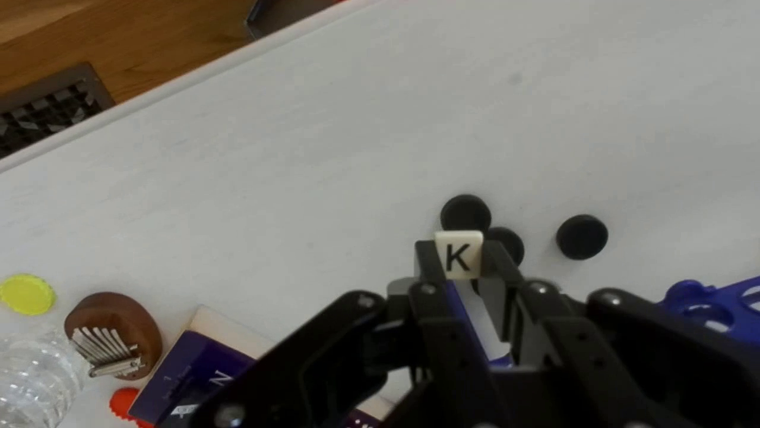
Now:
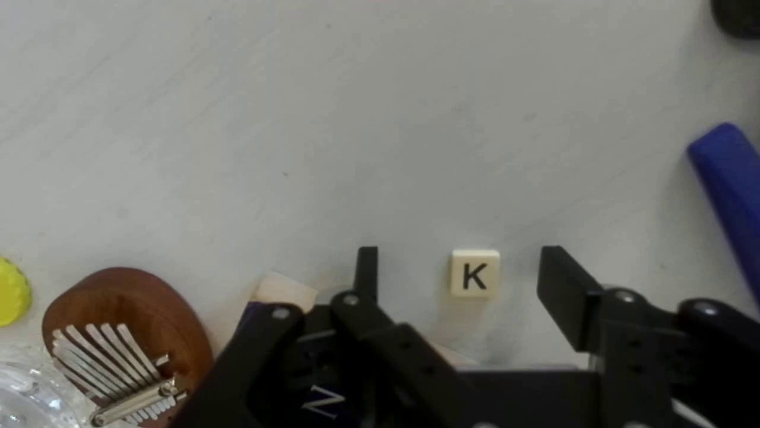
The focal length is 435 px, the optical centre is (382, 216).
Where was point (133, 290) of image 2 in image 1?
[120, 310]
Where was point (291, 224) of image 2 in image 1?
[214, 283]
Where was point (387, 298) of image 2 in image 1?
[266, 325]
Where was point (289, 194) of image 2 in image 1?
[214, 269]
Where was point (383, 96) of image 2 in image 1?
[270, 231]
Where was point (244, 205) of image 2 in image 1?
[188, 271]
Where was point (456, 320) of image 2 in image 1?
hidden
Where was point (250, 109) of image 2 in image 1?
[197, 227]
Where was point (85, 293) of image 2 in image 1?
[93, 310]
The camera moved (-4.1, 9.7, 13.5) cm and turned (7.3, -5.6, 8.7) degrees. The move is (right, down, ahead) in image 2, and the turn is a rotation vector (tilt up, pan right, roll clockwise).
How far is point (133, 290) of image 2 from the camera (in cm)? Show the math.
In image 1: (120, 310)
Lens distortion: small
Corrected for the turn = (120, 310) rotated by (-7.3, 5.6, -8.7) degrees = (186, 399)
Disparity in y = 399 - 290 = 109 px
Pixels from centre = 399 - 216 = 183 px
Depth = (focal length * move down - pixels from centre * move ahead) / disparity = (435 * 9.7 - 183 * 13.5) / 109 = (4219.5 - 2470.5) / 109 = 1749 / 109 = 16.0 cm
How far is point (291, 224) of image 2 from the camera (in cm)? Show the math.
In image 1: (214, 283)
Lens distortion: small
Corrected for the turn = (214, 283) rotated by (-7.3, 5.6, -8.7) degrees = (273, 360)
Disparity in y = 360 - 224 = 136 px
Pixels from centre = 360 - 216 = 144 px
Depth = (focal length * move down - pixels from centre * move ahead) / disparity = (435 * 9.7 - 144 * 13.5) / 136 = (4219.5 - 1944) / 136 = 2275.5 / 136 = 16.7 cm
